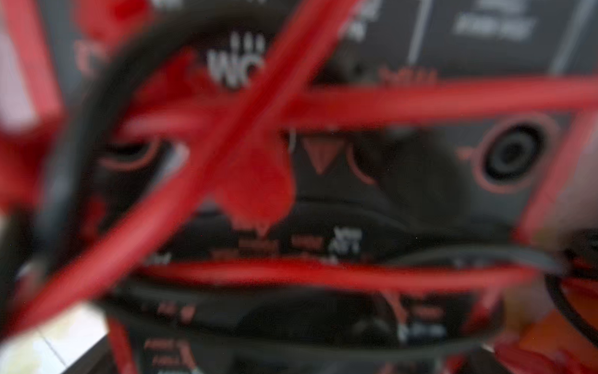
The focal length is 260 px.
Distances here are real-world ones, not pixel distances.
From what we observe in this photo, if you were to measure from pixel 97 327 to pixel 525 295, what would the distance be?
5.73 inches

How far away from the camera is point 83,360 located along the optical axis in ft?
0.215

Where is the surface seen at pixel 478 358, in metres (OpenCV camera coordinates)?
(0.046, 0.041, 0.072)

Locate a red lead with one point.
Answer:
(437, 99)

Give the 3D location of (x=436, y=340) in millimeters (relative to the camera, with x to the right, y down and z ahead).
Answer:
(32, 34, 66)

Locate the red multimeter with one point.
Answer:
(508,45)

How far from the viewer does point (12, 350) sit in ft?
0.301

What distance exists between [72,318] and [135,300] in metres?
0.055

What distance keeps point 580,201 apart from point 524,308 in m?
0.039

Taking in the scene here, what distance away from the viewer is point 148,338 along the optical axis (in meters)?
0.062

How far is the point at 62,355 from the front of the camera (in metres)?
0.094

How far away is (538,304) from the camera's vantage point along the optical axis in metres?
0.093

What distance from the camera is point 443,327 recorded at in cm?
6.6

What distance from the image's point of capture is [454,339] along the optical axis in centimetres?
6.6

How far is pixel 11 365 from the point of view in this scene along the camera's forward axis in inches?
3.77
